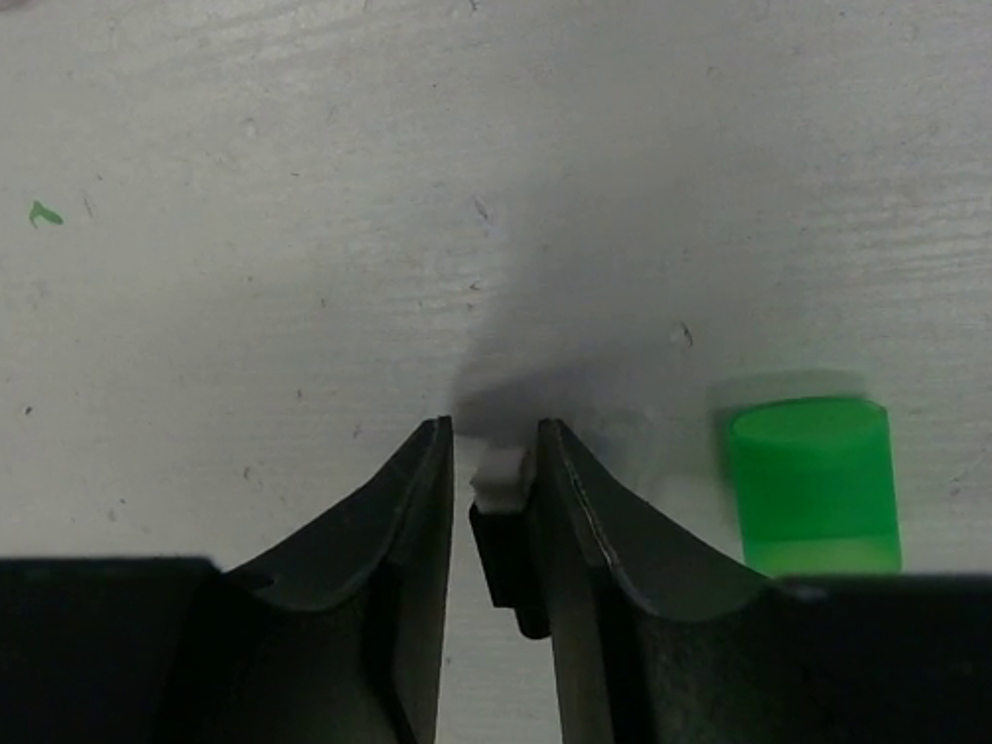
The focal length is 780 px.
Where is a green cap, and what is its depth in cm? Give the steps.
Location: (811, 460)
Edge pixels: (737, 496), (892, 480)
Size in the image = √((892 - 737)² + (496 - 480)²) = 156 px
Real size ≈ 2.5 cm
Distance from the camera = focal length · real size / size in the image = 780 · 2.5 / 156 = 12.5 cm
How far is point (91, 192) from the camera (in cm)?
15.3
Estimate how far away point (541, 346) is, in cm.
14.4
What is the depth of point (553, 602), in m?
0.14
